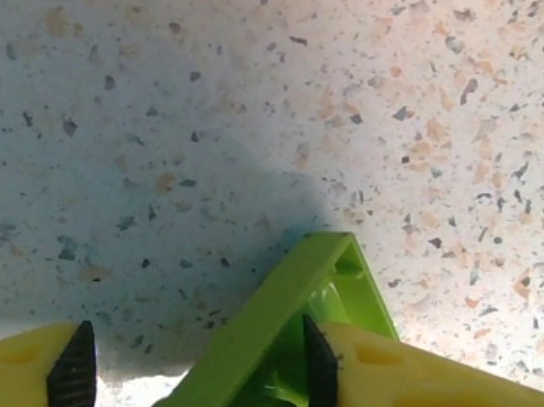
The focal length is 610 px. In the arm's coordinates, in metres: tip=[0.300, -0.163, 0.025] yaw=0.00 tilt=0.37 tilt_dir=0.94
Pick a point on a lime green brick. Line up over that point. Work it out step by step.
Lime green brick: pixel (268, 374)
Spot straight below the gripper: (193, 354)
Gap right in the picture: about 0.009 m
Gap up in the picture: about 0.000 m
Picture right, in the arm's axes = (cos(yaw), sin(yaw)) = (cos(0.00), sin(0.00)) = (1.000, 0.000)
Picture up, in the arm's axes = (-sin(yaw), cos(yaw)) = (0.000, 1.000)
Move = gap right * picture right + gap up * picture up = 0.009 * (1.000, 0.000) + 0.000 * (0.000, 1.000) = (0.009, 0.000) m
New position = tip + move = (0.300, -0.163) + (0.009, 0.000) = (0.309, -0.163) m
Distance to move = sqrt(0.009^2 + 0.000^2) = 0.009 m
Lined up before the move (within 0.02 m)? 0.009 < 0.02, so yes
